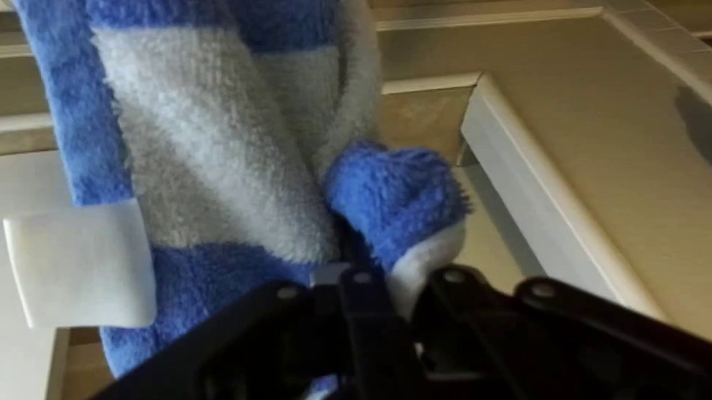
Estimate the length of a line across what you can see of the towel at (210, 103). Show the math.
True size ~ 9.5 cm
Endpoints: (58, 146), (377, 58)
Apparent size = sqrt((377 - 58)**2 + (146 - 58)**2) = 331 px
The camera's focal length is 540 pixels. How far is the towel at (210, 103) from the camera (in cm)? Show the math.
Depth = focal length * true size / apparent size = 540 * 9.5 / 331 = 15.5 cm
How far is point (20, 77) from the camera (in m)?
1.300
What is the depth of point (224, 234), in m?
0.154
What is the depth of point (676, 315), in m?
0.830
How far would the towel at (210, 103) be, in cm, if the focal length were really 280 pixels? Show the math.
Depth = focal length * true size / apparent size = 280 * 9.5 / 331 = 8.0 cm
